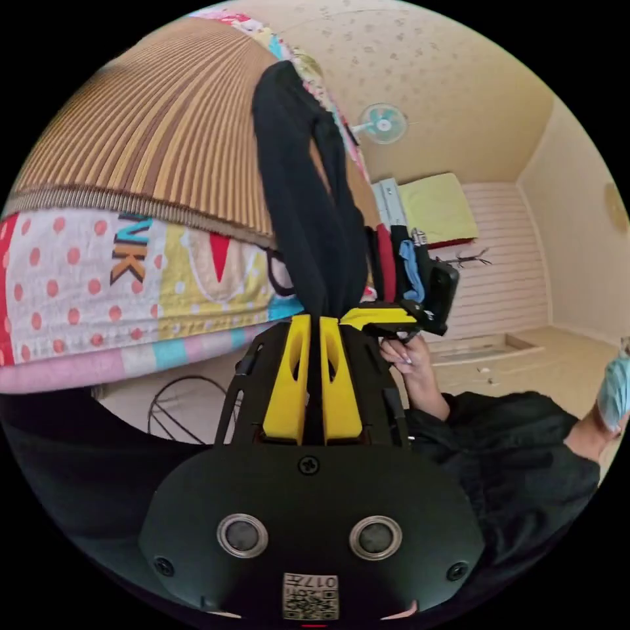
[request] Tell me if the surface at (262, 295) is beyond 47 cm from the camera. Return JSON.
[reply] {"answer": false}
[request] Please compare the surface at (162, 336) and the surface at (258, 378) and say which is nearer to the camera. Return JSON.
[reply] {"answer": "surface at (258, 378)"}
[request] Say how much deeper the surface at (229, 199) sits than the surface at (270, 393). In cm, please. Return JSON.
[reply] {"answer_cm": 6.2}
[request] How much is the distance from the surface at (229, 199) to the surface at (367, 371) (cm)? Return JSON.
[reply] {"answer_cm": 17.7}
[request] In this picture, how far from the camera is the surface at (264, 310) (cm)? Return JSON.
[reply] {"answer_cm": 20.9}
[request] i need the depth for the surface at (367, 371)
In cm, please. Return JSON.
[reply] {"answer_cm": 8.5}
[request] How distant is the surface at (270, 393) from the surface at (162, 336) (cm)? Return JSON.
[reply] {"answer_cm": 11.9}
